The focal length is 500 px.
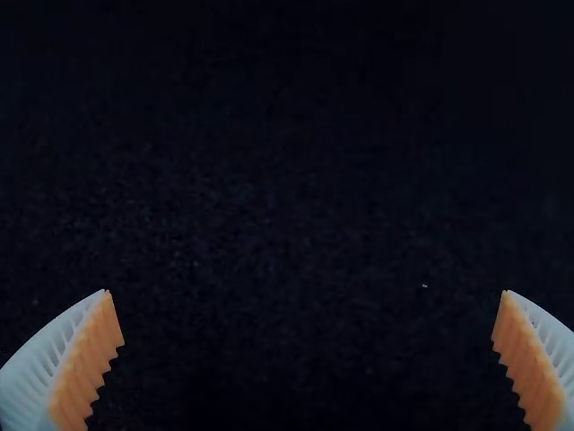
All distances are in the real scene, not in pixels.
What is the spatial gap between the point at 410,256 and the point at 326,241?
0.040m

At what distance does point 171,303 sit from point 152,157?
0.225ft

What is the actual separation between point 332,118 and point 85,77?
0.133 metres

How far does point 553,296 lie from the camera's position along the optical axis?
23.6 cm

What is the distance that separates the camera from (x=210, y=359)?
18.6 centimetres

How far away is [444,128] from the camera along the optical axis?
0.857 ft

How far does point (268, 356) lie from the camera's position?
193mm

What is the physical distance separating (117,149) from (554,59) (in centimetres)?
31.7

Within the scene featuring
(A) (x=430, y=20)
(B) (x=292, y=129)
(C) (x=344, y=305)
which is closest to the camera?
(C) (x=344, y=305)

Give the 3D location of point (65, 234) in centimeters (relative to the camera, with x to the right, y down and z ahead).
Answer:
(-10.8, 0.5, 19.1)

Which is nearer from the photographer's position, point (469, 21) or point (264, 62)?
point (264, 62)

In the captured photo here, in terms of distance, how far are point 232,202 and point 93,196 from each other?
0.212ft

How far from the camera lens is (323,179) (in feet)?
0.756

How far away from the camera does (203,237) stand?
0.676ft

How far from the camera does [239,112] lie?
235 mm

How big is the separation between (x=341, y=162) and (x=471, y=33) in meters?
0.158

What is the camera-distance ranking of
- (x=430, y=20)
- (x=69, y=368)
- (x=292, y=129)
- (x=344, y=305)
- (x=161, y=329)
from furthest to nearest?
(x=430, y=20)
(x=292, y=129)
(x=344, y=305)
(x=161, y=329)
(x=69, y=368)

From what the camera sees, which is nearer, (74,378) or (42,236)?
(74,378)

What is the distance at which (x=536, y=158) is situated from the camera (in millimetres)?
271

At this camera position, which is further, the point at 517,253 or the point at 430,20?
the point at 430,20

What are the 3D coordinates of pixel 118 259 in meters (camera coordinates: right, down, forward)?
(-0.082, 0.015, 0.193)

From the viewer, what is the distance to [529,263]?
0.787ft

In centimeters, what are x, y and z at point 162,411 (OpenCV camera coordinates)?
(-5.9, 7.3, 17.3)
